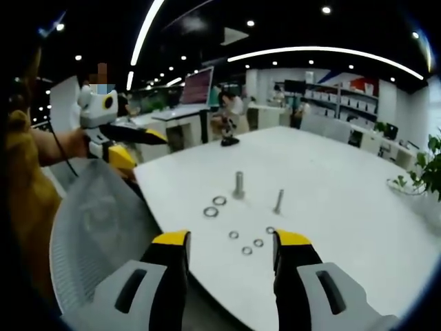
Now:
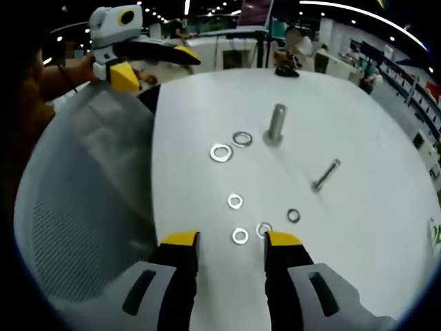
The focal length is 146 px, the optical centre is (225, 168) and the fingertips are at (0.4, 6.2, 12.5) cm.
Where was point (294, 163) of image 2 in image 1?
[258, 203]
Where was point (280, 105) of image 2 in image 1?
[239, 172]
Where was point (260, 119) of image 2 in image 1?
[225, 184]
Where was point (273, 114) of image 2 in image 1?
[236, 180]
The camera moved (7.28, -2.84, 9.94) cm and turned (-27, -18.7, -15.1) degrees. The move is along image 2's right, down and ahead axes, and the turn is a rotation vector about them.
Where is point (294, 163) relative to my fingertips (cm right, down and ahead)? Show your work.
Match in image 1: (258, 203)
Lens distortion: too large to triangulate
Depth by eye ≈ 20.2 cm
Right of the camera ≈ 10.3 cm
Down from the camera ≈ -0.6 cm
Offset = (right, down, depth) - fingertips = (10.3, -0.6, 20.2) - (0.4, 6.2, 12.5) = (9.9, -6.8, 7.7) cm
Would the fingertips close on that exact spot? no
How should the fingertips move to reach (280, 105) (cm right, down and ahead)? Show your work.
Match in image 1: (239, 172)
Lens distortion: too large to triangulate
Depth by eye ≈ 18.1 cm
Right of the camera ≈ 7.7 cm
Down from the camera ≈ -8.8 cm
Offset = (right, down, depth) - fingertips = (7.7, -8.8, 18.1) - (0.4, 6.2, 12.5) = (7.3, -15.0, 5.6) cm
Would the fingertips close on that exact spot? no
